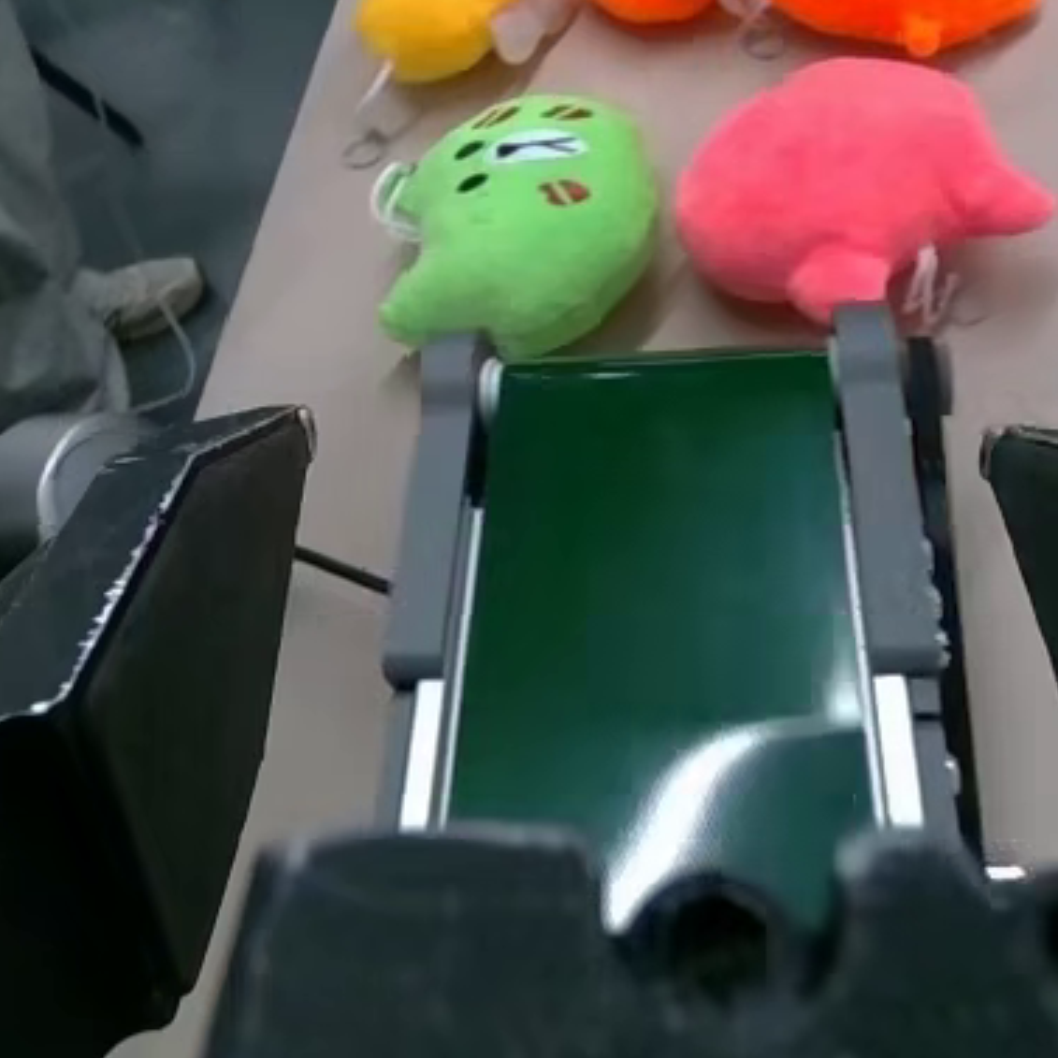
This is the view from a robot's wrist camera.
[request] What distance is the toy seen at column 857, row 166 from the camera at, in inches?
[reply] In this image, the depth of the toy seen at column 857, row 166 is roughly 12.6 in.
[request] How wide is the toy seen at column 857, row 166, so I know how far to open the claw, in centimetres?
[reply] The toy seen at column 857, row 166 measures 9.5 cm across.
